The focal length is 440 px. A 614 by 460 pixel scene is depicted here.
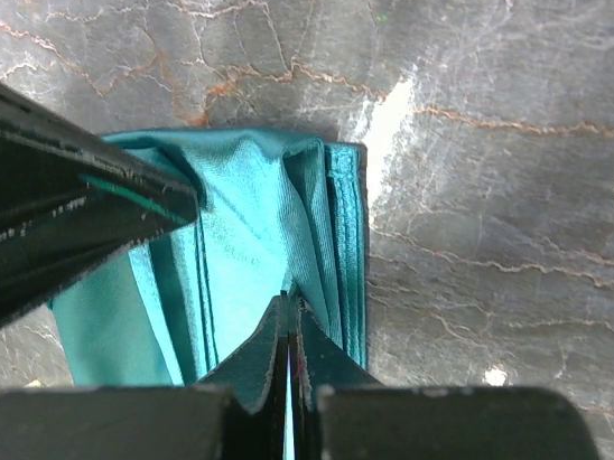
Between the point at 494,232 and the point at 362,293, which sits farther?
the point at 362,293

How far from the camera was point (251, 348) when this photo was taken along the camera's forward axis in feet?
0.32

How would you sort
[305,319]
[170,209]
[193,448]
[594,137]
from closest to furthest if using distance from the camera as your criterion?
1. [193,448]
2. [594,137]
3. [305,319]
4. [170,209]

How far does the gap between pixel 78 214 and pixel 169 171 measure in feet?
0.12

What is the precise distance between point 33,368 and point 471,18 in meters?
0.32

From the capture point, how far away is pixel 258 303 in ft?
0.53

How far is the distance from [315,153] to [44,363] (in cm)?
25.0

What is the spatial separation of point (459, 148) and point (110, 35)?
0.13 m

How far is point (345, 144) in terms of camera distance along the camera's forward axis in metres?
0.13

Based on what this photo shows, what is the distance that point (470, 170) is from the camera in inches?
4.46

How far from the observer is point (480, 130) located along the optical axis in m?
0.11

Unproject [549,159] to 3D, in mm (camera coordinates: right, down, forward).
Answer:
(57, -16, 104)

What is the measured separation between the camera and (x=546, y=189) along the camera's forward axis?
10.6 cm

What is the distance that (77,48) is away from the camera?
6.73 inches

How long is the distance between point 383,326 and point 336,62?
0.264 ft

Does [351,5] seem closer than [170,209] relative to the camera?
Yes

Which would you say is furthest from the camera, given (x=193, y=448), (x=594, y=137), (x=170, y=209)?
(x=170, y=209)

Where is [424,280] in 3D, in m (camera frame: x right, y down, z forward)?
(0.034, 0.015, 0.128)

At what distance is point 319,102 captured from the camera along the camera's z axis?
0.13 metres

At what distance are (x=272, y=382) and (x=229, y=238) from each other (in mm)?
84

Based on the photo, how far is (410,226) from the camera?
12.5 centimetres

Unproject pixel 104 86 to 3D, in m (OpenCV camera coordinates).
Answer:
(-0.079, -0.056, 0.170)
